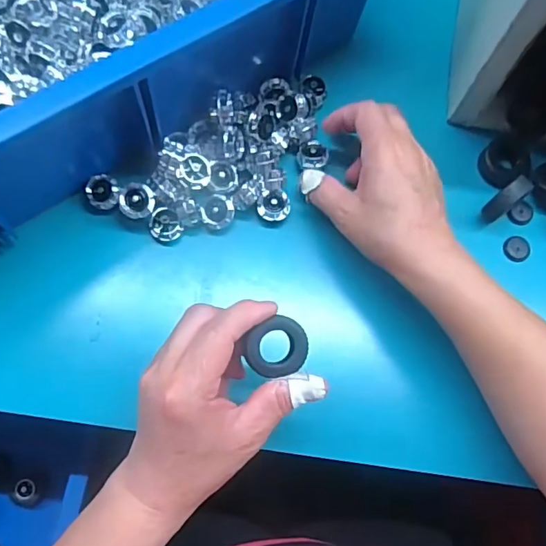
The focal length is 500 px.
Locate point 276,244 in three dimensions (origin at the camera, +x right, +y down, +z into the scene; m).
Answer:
(0.003, -0.019, 0.392)

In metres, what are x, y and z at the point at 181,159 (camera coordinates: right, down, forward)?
(-0.066, -0.078, 0.375)

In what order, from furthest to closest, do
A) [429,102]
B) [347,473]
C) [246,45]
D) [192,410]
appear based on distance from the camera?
[347,473], [429,102], [246,45], [192,410]

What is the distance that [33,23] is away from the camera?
0.383 metres

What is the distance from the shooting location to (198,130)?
403 mm

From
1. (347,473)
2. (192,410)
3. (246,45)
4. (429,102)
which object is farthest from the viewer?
(347,473)

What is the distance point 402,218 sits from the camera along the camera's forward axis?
0.327 meters

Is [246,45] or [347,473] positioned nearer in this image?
[246,45]

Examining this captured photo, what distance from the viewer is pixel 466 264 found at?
1.066 feet

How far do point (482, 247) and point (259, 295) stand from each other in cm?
19.0

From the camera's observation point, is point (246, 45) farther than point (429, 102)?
No

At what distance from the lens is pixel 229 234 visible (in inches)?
15.39

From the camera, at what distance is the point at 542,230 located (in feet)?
1.366

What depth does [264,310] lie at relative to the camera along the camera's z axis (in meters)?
0.284

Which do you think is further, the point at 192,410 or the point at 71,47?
the point at 71,47

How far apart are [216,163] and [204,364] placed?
192 millimetres

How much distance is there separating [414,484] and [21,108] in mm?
475

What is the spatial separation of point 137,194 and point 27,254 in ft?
0.330

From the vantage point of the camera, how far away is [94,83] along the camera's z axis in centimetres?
30.5

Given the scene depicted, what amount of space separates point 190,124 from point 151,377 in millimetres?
217

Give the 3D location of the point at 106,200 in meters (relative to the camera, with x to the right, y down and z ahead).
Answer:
(-0.123, -0.050, 0.380)

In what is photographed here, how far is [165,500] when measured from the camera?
26.2 cm

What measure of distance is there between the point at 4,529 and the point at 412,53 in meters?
0.642
